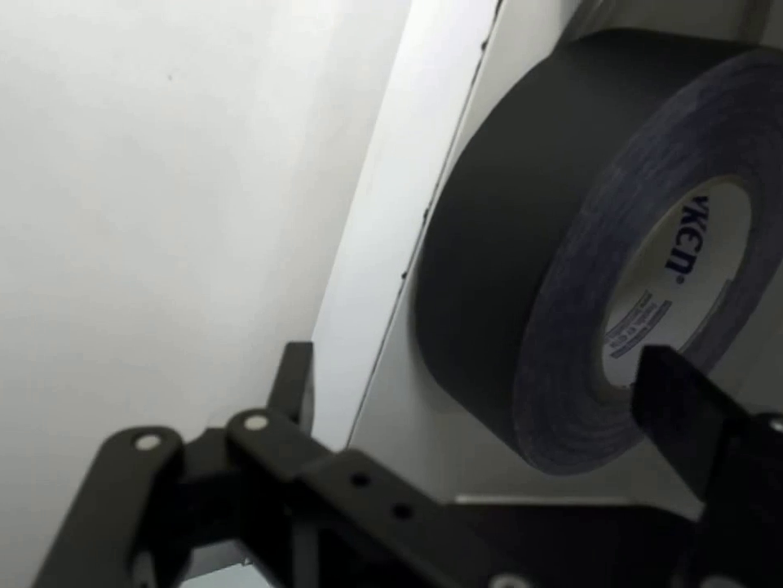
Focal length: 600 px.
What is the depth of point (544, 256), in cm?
15.9
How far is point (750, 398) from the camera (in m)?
0.446
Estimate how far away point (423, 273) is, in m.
0.200
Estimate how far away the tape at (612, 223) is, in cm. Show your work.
Real size ≈ 13.3 cm
Edges: (477, 417), (739, 44)
Size in pixels = √((739 − 477)² + (417 − 44)²) = 456 px
Depth = focal length × real size ÷ size in pixels = 600 × 13.3 ÷ 456 = 17.5 cm
